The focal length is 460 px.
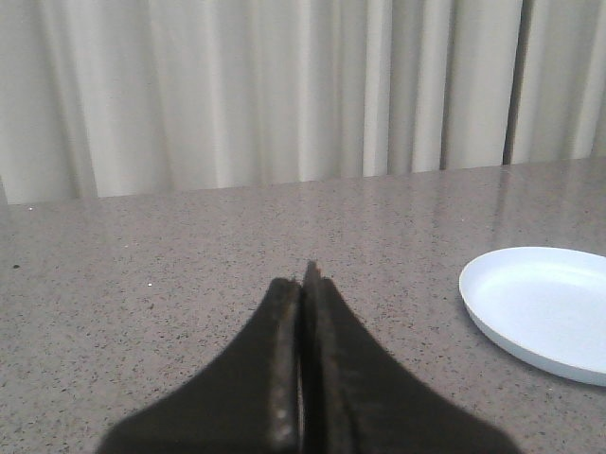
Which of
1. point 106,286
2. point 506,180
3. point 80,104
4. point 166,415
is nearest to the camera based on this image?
point 166,415

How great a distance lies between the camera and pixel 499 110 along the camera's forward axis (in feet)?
2.512

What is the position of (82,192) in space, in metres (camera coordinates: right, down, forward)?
(-0.347, -0.021, 0.735)

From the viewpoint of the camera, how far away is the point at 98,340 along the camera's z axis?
1.281 feet

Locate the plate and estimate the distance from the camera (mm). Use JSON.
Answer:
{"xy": [493, 312], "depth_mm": 401}

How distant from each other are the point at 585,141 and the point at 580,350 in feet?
1.927

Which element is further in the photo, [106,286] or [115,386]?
[106,286]

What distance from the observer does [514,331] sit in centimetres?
37.8

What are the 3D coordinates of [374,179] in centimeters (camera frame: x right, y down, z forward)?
(11.5, -4.4, 75.7)

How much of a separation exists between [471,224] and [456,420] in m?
0.546

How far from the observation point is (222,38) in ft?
2.174

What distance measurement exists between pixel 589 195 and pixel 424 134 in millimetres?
251

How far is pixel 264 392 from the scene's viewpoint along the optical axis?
0.068 metres

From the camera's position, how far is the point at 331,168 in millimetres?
773

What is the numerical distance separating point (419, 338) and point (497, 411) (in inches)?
3.28

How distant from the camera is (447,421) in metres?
0.063

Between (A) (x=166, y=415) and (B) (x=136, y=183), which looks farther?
(B) (x=136, y=183)

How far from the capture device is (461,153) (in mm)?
807
